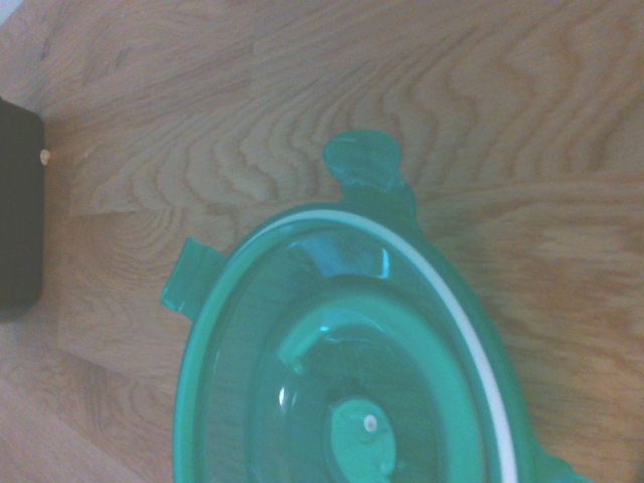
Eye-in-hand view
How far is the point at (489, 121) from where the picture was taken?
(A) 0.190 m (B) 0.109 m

A

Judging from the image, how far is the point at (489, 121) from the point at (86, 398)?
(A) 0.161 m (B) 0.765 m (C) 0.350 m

C

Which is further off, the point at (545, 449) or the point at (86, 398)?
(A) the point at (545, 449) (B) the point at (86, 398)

B

